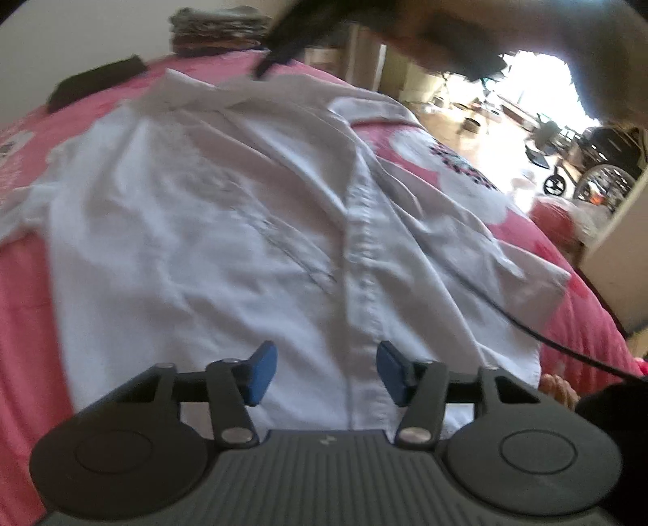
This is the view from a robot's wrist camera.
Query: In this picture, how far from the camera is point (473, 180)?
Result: The camera is 0.35 m from point (473, 180).
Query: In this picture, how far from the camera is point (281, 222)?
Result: The camera is 0.26 m from point (281, 222).
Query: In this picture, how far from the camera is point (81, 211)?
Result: The camera is 0.24 m from point (81, 211).
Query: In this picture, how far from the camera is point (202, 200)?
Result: The camera is 0.27 m from point (202, 200).
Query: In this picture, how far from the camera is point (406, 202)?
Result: The camera is 0.29 m from point (406, 202).
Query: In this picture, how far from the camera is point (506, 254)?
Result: The camera is 0.27 m from point (506, 254).
